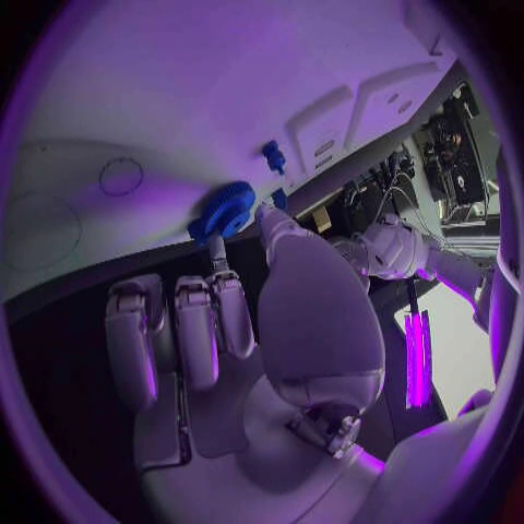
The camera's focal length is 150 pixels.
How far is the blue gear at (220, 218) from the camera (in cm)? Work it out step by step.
Actual span ≈ 7.1 cm
Opposite edges: (198, 243), (250, 185)
Span in pixels = √((250 - 198)² + (243 - 185)²) = 78 px
Distance = focal length × actual span / span in pixels = 150 × 7.1 / 78 = 13.7 cm
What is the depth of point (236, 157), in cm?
9.5
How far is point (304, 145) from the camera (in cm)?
11.2
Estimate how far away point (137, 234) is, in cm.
9.6
